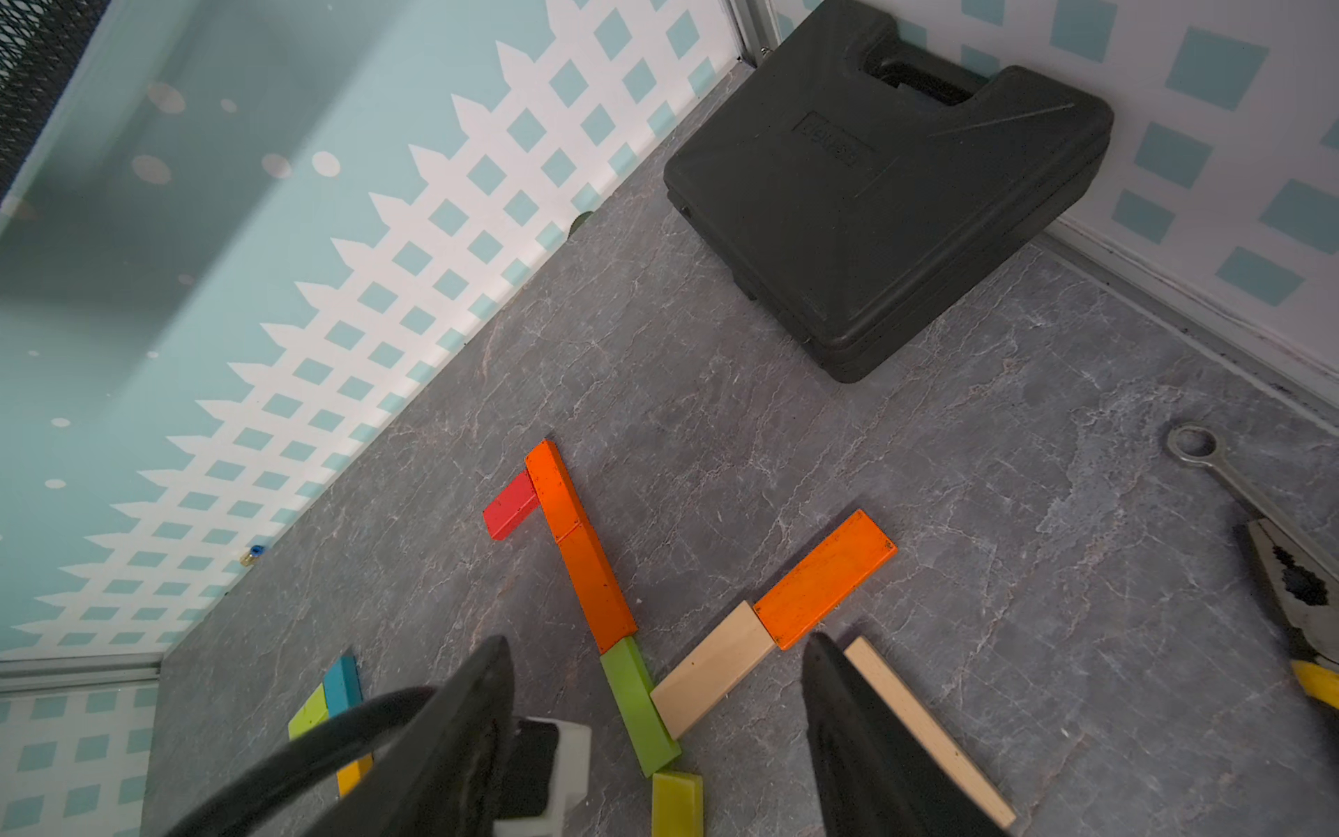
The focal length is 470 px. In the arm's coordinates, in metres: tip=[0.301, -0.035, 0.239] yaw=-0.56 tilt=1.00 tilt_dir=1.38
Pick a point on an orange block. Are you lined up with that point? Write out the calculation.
Orange block: at (858, 547)
Spot straight below the gripper: (852, 652)
Offset right in the image: about 0.014 m
Offset up in the image: about 0.053 m
Image right, in the arm's axes = (cos(yaw), sin(yaw)) = (cos(-0.56), sin(-0.56)) = (0.847, -0.531)
Image up, in the arm's axes = (-sin(yaw), cos(yaw)) = (0.531, 0.847)
Move = offset right * image right + offset up * image up = 0.014 * (0.847, -0.531) + 0.053 * (0.531, 0.847) = (0.040, 0.037) m
New position = tip + move = (0.301, -0.035) + (0.040, 0.037) = (0.341, 0.002) m
Length of the move = sqrt(0.040^2 + 0.037^2) = 0.054 m
Lined up (within 0.02 m)? 0.054 >= 0.02, so no
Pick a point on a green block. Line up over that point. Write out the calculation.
Green block: at (625, 669)
Spot straight below the gripper: (852, 652)
Offset right in the image: about -0.153 m
Offset up in the image: about -0.012 m
Image right, in the arm's axes = (cos(yaw), sin(yaw)) = (cos(-0.56), sin(-0.56)) = (0.847, -0.531)
Image up, in the arm's axes = (-sin(yaw), cos(yaw)) = (0.531, 0.847)
Move = offset right * image right + offset up * image up = -0.153 * (0.847, -0.531) + (-0.012) * (0.531, 0.847) = (-0.136, 0.071) m
New position = tip + move = (0.301, -0.035) + (-0.136, 0.071) = (0.165, 0.036) m
Length of the move = sqrt((-0.136)^2 + 0.071^2) = 0.153 m
Lined up before the move (within 0.02 m)? 0.153 >= 0.02, so no
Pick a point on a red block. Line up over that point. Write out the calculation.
Red block: at (509, 510)
Spot straight below the gripper: (852, 652)
Offset right in the image: about -0.280 m
Offset up in the image: about 0.106 m
Image right, in the arm's axes = (cos(yaw), sin(yaw)) = (cos(-0.56), sin(-0.56)) = (0.847, -0.531)
Image up, in the arm's axes = (-sin(yaw), cos(yaw)) = (0.531, 0.847)
Move = offset right * image right + offset up * image up = -0.280 * (0.847, -0.531) + 0.106 * (0.531, 0.847) = (-0.181, 0.238) m
New position = tip + move = (0.301, -0.035) + (-0.181, 0.238) = (0.120, 0.203) m
Length of the move = sqrt((-0.181)^2 + 0.238^2) = 0.299 m
Lined up before the move (within 0.02 m)? 0.299 >= 0.02, so no
